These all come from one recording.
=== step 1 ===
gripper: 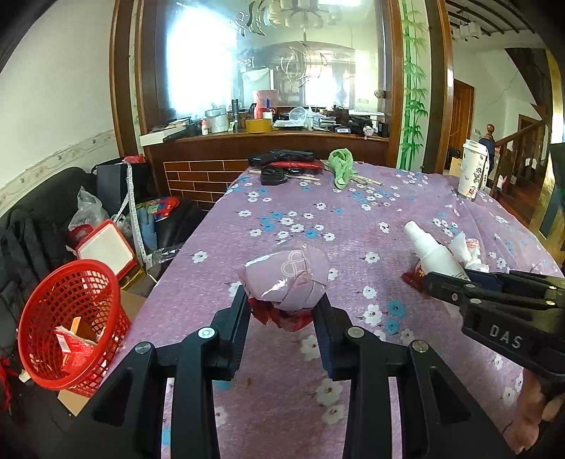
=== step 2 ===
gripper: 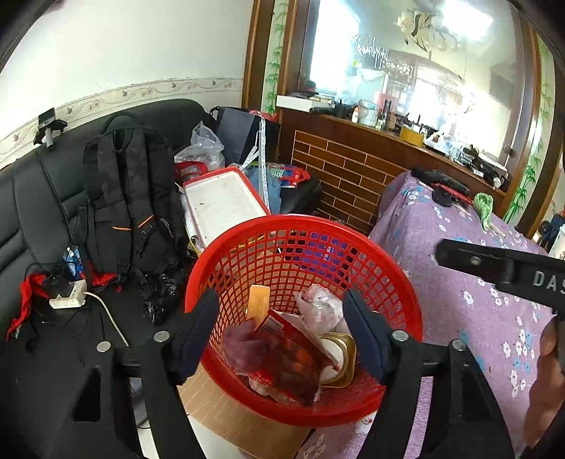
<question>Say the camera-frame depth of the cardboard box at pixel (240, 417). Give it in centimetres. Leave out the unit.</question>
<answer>20.7</answer>
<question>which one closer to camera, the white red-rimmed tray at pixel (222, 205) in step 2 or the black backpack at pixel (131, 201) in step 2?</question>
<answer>black backpack</answer>
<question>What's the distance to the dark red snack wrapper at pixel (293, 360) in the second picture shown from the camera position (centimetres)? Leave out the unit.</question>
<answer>14.6</answer>
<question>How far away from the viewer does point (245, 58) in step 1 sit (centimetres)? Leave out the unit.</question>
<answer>78.8</answer>
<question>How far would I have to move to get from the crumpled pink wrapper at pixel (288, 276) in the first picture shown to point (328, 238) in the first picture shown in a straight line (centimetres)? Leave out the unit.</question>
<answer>25.6</answer>
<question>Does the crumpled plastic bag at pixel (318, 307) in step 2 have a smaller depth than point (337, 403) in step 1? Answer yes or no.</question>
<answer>no</answer>
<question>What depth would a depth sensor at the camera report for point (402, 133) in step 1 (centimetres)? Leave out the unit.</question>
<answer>84.2</answer>
